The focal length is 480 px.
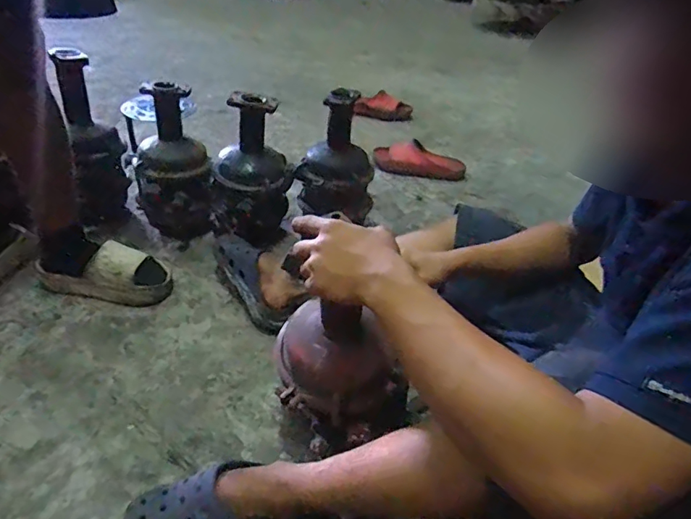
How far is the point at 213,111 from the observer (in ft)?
5.64

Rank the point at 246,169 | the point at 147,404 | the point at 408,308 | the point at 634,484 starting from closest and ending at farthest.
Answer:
the point at 634,484 → the point at 408,308 → the point at 147,404 → the point at 246,169

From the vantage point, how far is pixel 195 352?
2.857ft

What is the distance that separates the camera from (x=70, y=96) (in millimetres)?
1022

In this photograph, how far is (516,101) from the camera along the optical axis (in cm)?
186.6

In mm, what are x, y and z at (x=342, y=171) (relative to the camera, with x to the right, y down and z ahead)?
(-7, -194, 1053)

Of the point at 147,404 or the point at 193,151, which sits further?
the point at 193,151

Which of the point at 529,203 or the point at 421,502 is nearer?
the point at 421,502

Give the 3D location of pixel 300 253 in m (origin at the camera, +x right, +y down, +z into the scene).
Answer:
(-0.047, -0.007, 0.506)

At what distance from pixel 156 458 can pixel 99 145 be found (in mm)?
729

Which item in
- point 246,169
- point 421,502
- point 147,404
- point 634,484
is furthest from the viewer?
point 246,169

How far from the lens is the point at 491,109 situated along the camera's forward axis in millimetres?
1916

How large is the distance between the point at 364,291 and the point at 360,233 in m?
0.06

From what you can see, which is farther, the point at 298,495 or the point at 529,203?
the point at 529,203

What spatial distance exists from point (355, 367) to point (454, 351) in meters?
0.24

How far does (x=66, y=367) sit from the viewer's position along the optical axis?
32.57 inches

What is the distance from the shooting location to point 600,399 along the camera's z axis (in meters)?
0.34

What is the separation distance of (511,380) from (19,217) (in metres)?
1.04

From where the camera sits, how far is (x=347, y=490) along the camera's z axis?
49.3 centimetres

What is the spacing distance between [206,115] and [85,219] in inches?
29.45

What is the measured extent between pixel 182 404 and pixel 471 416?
1.856ft

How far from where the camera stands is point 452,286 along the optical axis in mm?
838

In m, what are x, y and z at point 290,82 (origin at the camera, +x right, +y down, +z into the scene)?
(-0.215, -0.685, 1.853)
